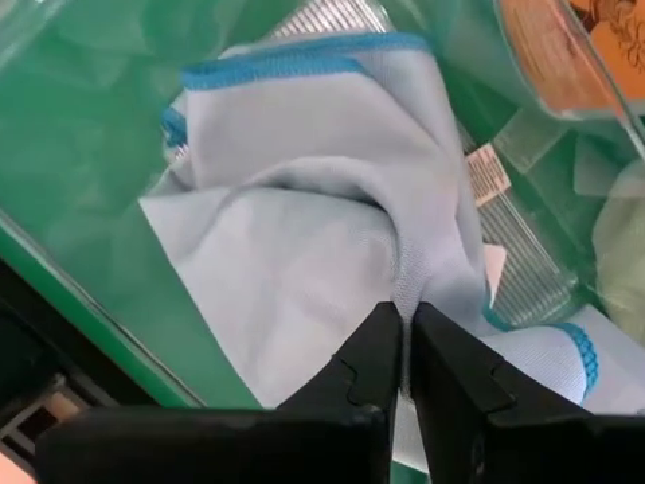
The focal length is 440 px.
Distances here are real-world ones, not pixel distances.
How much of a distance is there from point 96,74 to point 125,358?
0.157 m

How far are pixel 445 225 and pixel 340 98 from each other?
0.055 metres

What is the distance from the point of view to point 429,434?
0.082m

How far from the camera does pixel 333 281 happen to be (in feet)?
0.397

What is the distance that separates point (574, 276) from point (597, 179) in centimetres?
5.4

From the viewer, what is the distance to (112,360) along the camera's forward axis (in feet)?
0.862

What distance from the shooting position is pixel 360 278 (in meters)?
0.116

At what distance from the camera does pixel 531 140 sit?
215mm

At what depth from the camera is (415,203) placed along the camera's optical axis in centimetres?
11.0

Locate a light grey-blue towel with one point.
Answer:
(307,242)

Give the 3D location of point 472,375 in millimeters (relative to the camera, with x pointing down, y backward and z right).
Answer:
(21, -66, 23)

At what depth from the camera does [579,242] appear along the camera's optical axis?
0.225 meters

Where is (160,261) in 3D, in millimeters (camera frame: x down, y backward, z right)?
(11, -246, -89)

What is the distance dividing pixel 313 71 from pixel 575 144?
0.151m

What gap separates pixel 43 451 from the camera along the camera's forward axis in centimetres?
3.8

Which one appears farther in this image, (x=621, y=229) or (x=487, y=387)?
(x=621, y=229)

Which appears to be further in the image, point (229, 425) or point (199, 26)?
point (199, 26)

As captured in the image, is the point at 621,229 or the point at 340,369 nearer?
the point at 340,369
